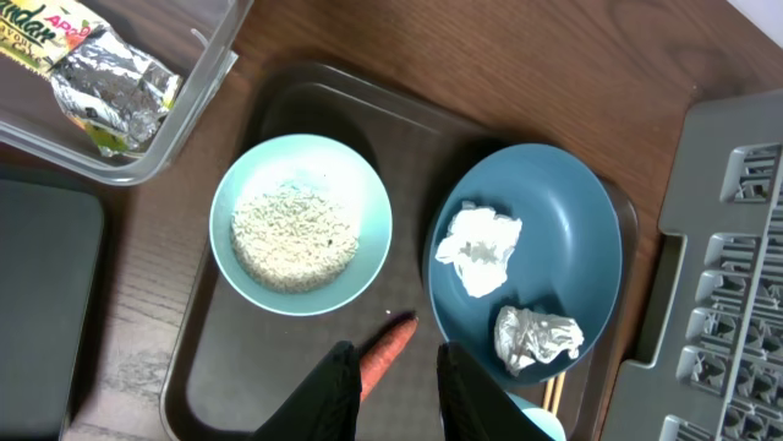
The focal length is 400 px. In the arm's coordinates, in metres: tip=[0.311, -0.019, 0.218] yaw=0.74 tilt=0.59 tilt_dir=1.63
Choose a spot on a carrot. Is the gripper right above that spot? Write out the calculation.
Carrot: at (390, 349)
Where the gripper would land: (281, 264)
Offset right in the picture ~ 0.085 m
Offset up in the picture ~ -0.070 m
Picture right, in the arm's axes = (cos(yaw), sin(yaw)) = (cos(0.74), sin(0.74)) = (0.738, 0.674)
Picture up, in the arm's axes = (-sin(yaw), cos(yaw)) = (-0.674, 0.738)
Move = offset right * picture right + offset up * picture up = 0.085 * (0.738, 0.674) + (-0.070) * (-0.674, 0.738) = (0.110, 0.006) m
Target = tip + move = (0.311, -0.019) + (0.110, 0.006) = (0.421, -0.013) m
Length of the move = sqrt(0.110**2 + 0.006**2) = 0.110 m
Lined up (within 0.02 m)? 0.110 >= 0.02, so no
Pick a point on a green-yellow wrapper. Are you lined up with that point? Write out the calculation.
Green-yellow wrapper: at (99, 61)
Where the gripper would land: (281, 264)
Offset right in the picture ~ -0.112 m
Offset up in the picture ~ 0.131 m
Picture right, in the arm's axes = (cos(yaw), sin(yaw)) = (cos(0.74), sin(0.74)) = (0.738, 0.674)
Picture up, in the arm's axes = (-sin(yaw), cos(yaw)) = (-0.674, 0.738)
Move = offset right * picture right + offset up * picture up = -0.112 * (0.738, 0.674) + 0.131 * (-0.674, 0.738) = (-0.171, 0.021) m
Target = tip + move = (0.311, -0.019) + (-0.171, 0.021) = (0.140, 0.002) m
Length of the move = sqrt((-0.171)**2 + 0.021**2) = 0.172 m
Lined up (within 0.02 m)? 0.172 >= 0.02, so no
